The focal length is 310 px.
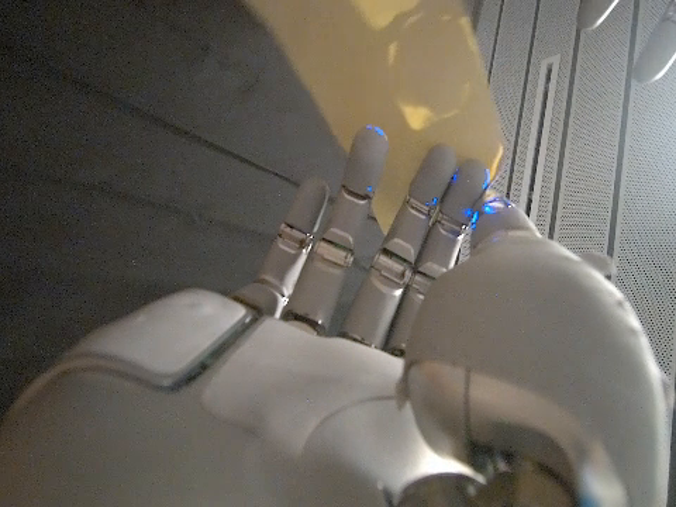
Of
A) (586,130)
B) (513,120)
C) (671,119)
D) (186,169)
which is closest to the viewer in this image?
(186,169)

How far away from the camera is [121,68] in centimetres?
38.2

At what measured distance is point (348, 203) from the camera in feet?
0.402

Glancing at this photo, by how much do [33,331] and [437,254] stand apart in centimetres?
40.0

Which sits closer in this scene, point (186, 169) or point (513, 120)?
point (186, 169)

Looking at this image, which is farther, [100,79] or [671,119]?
[671,119]

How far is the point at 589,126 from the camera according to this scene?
120.1 cm

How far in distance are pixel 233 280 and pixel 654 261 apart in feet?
4.271

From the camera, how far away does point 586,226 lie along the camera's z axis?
3.630ft

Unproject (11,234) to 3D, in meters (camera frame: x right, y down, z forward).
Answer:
(-0.293, -0.015, 0.335)

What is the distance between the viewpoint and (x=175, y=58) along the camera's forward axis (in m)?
0.411

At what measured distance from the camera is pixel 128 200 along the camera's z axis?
384mm

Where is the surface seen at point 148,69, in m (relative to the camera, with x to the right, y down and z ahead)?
(-0.208, -0.191, 0.396)

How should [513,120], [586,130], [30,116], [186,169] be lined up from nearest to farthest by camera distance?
[30,116], [186,169], [586,130], [513,120]

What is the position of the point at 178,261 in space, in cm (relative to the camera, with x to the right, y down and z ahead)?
(-18.9, 1.0, 41.3)

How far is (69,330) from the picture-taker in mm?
357

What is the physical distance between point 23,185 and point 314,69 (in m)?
0.353

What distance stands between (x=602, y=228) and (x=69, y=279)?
1460mm

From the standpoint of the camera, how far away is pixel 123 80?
0.383 meters

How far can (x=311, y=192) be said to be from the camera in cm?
13.4

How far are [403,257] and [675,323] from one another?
1275 millimetres

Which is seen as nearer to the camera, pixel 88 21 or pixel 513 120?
pixel 88 21

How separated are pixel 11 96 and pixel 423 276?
416 millimetres
